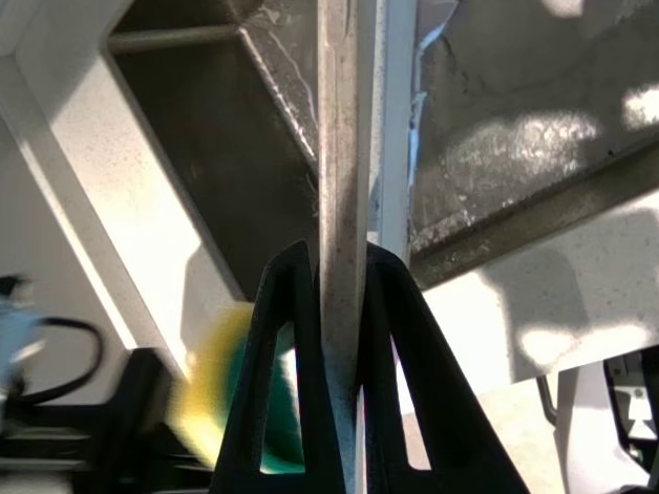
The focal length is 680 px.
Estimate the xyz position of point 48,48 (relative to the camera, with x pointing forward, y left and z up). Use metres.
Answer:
(0.934, 0.395, 0.277)

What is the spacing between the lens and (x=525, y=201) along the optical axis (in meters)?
0.743

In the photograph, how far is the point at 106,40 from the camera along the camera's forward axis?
33.55 inches

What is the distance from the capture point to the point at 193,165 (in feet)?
2.941

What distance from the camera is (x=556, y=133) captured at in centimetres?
71.3

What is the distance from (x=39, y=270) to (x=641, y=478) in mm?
1063

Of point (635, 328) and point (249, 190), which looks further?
point (249, 190)

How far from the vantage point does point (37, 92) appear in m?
0.987

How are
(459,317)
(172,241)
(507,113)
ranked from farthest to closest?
(172,241), (507,113), (459,317)

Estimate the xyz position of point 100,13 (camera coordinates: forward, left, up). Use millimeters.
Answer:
(841, 288, 291)

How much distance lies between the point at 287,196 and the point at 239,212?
0.090 meters

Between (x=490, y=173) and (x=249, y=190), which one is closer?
(x=490, y=173)

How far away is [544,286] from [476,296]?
56 mm

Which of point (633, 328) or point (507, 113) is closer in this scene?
point (633, 328)

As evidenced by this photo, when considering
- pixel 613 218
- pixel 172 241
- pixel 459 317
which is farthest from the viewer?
pixel 172 241

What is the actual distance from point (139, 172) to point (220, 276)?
181 mm

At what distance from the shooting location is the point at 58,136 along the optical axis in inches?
38.81

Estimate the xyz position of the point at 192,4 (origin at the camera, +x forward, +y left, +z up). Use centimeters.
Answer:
(89.1, 18.1, 31.5)

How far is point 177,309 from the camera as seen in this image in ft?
3.049

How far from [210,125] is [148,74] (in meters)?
0.105

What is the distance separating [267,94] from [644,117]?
53.7 centimetres

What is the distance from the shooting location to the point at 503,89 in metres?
0.749

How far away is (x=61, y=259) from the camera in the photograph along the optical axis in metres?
0.874
